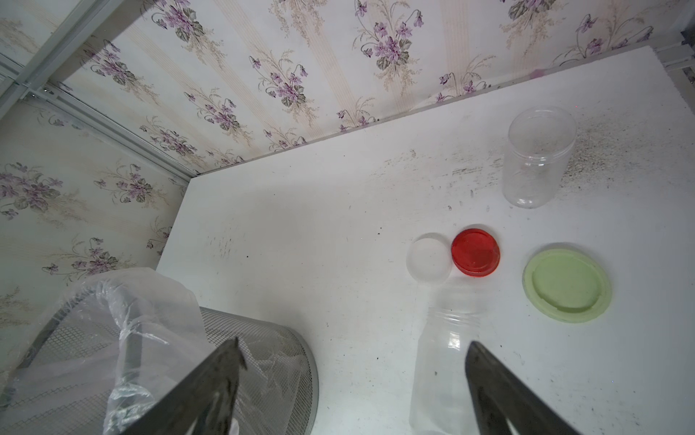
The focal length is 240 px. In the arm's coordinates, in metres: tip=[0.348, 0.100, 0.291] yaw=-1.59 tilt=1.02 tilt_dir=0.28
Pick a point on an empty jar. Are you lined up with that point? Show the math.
Empty jar: pixel (446, 361)
Going straight down, the gripper lands at: (444, 357)
Error right in the image ~ 0.002 m
Error up in the image ~ -0.005 m
Image right, in the arm's axes = (cos(yaw), sin(yaw)) = (cos(-1.59), sin(-1.59)) = (-0.019, -1.000)
Image up, in the arm's axes = (-sin(yaw), cos(yaw)) = (1.000, -0.019)
Move = error right * image right + error up * image up = 0.002 * (-0.019, -1.000) + (-0.005) * (1.000, -0.019) = (-0.005, -0.002) m
Target = tip + move = (0.348, 0.100) + (-0.005, -0.002) = (0.343, 0.098) m
Distance to move = sqrt((-0.005)**2 + (-0.002)**2) = 0.005 m
Lined up (within 0.02 m)? 0.005 < 0.02, so yes
